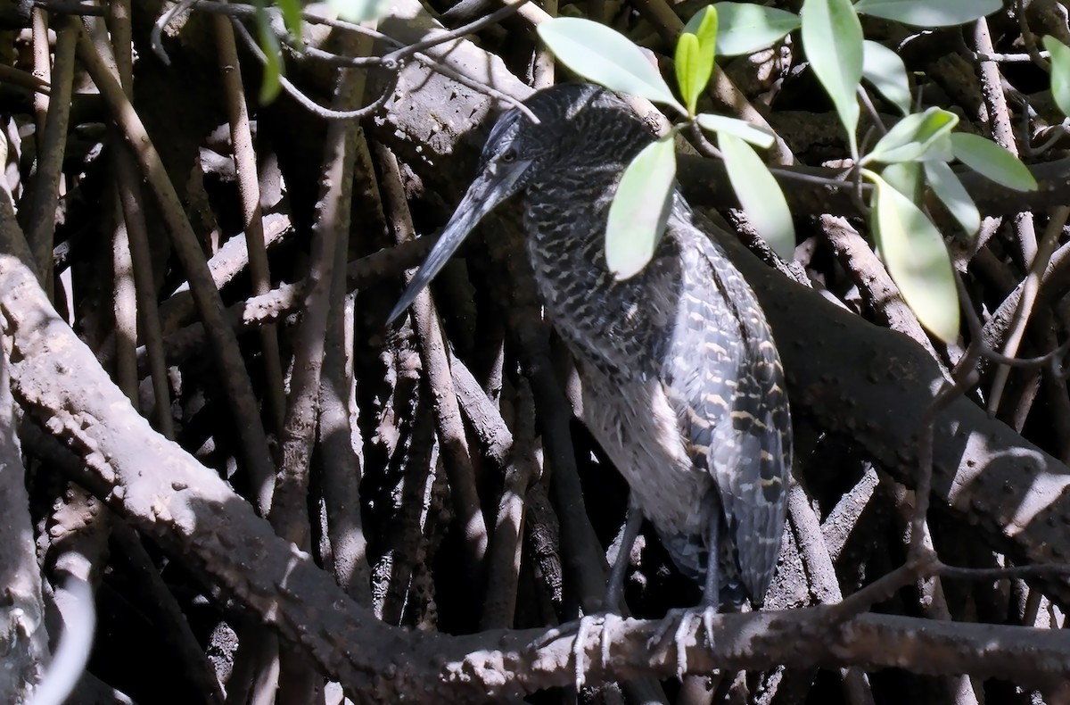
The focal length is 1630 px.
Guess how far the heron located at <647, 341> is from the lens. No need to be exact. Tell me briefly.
The heron located at <647, 341> sits about 38 inches away.
